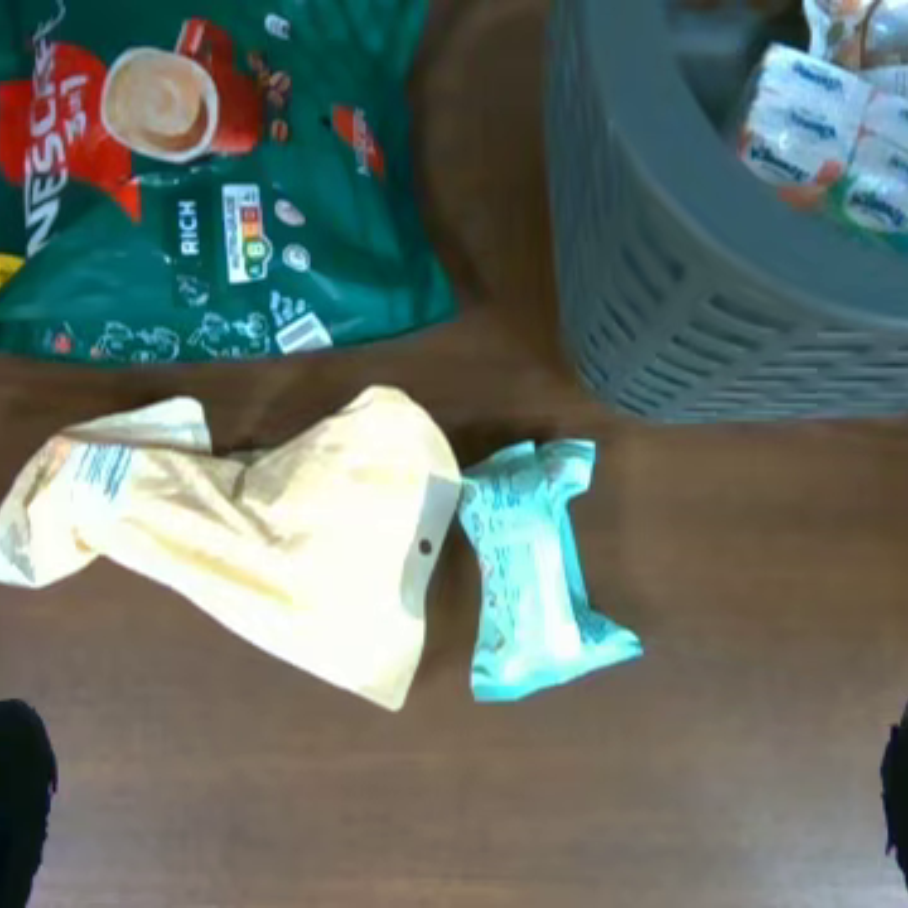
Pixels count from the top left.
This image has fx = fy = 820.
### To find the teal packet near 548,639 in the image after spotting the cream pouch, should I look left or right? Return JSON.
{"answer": "right"}

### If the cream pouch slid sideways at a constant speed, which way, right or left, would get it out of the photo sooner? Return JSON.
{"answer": "left"}

